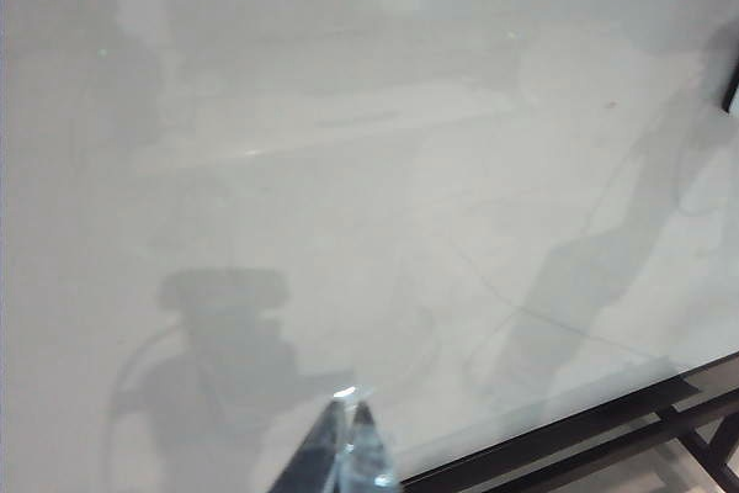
**The board located at (x=368, y=147) within 6.9 inches of the fingers' ends?**
No

